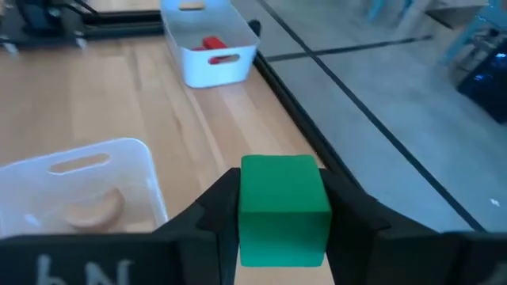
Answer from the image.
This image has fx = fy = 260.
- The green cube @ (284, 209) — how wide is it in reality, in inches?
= 1
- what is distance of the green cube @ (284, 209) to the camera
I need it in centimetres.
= 8
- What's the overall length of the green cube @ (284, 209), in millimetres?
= 41
